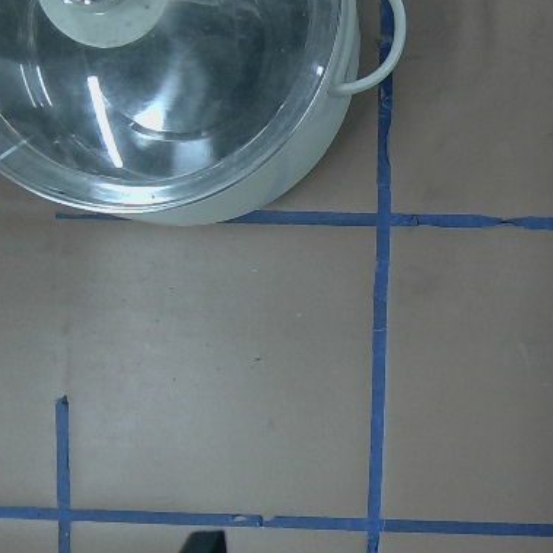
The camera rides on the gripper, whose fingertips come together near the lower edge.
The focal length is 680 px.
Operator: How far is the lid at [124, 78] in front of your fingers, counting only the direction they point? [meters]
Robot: 0.28 meters
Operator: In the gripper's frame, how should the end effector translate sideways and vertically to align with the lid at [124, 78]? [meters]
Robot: Left 0.17 meters / up 0.16 meters
